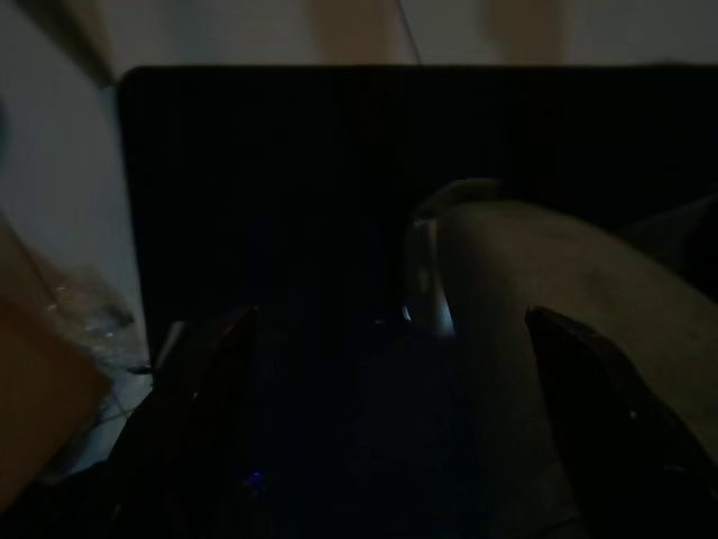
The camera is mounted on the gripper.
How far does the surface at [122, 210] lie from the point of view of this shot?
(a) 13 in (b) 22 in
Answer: b
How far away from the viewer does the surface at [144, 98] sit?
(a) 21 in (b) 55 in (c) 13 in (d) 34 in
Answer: a
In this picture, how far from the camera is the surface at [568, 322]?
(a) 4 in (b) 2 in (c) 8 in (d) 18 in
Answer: a
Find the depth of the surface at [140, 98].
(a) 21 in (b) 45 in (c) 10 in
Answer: a
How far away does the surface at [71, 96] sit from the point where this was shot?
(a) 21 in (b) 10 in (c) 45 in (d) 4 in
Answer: a
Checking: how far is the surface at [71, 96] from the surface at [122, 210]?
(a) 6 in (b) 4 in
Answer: a
